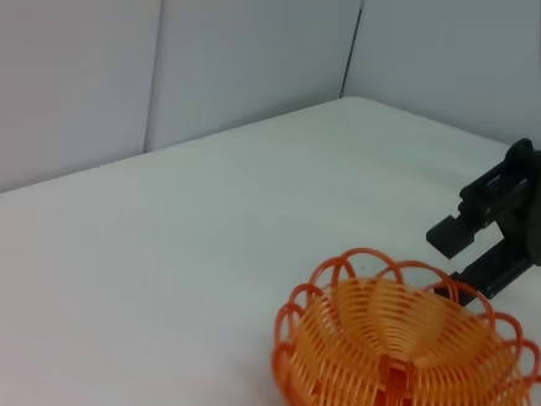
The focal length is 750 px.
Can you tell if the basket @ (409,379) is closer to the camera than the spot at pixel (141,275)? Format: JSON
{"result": true}
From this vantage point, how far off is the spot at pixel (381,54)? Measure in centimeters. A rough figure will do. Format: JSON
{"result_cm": 91}
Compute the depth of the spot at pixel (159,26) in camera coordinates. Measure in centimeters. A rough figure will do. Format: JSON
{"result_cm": 58}
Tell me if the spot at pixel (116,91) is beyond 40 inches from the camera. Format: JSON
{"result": false}
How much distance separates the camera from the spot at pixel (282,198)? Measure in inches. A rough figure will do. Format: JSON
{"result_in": 23}
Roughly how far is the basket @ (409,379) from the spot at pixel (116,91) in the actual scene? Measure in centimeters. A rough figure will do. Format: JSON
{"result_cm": 32}
